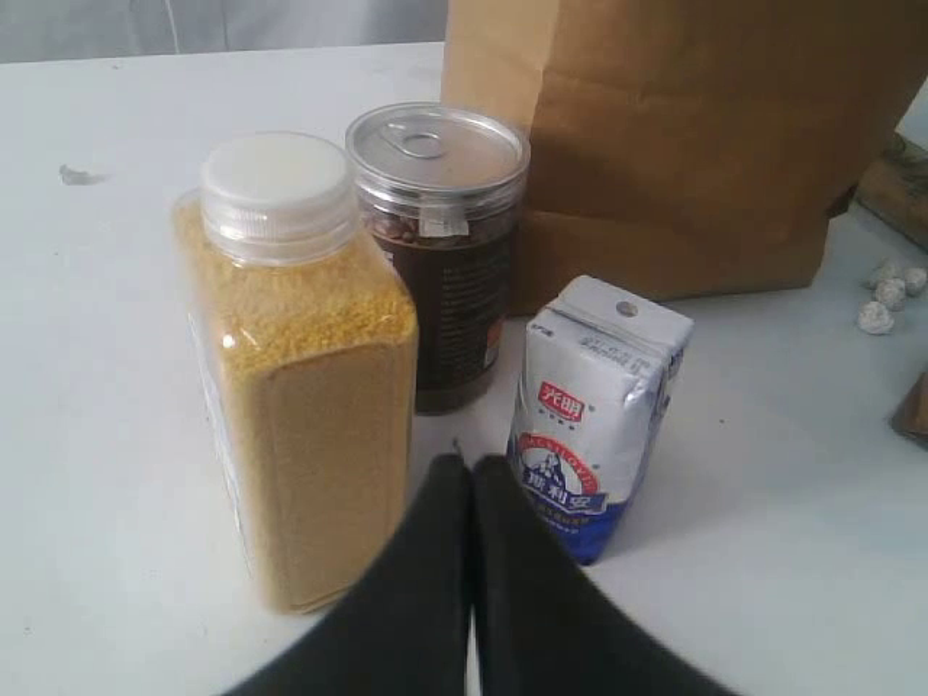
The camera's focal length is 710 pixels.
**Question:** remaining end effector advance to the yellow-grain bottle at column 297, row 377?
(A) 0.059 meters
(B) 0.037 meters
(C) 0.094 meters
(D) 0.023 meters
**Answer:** A

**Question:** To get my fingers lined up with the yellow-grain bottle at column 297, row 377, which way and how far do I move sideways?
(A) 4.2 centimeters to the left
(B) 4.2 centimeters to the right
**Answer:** A

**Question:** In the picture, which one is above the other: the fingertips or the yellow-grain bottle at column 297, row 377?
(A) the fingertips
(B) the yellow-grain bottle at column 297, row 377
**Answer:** B

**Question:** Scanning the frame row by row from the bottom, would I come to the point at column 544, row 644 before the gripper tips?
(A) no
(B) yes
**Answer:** B

